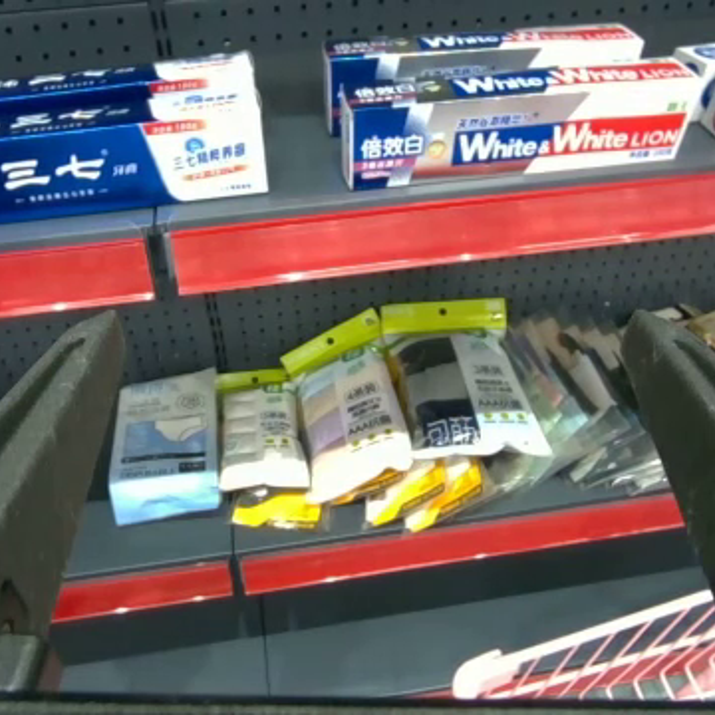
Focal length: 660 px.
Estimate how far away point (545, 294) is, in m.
0.911
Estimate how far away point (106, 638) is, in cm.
104.1
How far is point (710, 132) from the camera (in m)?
0.476
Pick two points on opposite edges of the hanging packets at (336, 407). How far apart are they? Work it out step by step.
Real span ≈ 12.1 cm
Endpoints: (300, 415), (393, 397)
Apparent span = √((393 − 300)² + (415 − 397)²) = 95 px
